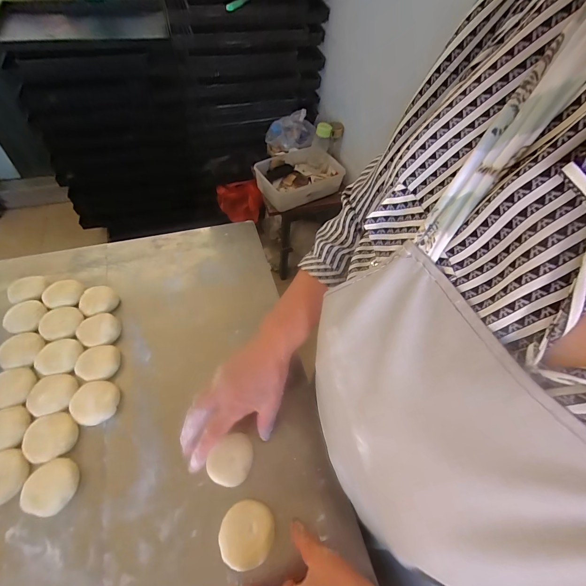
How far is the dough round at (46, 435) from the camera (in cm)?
41.6
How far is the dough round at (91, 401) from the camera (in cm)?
44.4
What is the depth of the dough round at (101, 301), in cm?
53.4
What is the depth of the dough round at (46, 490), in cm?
38.8
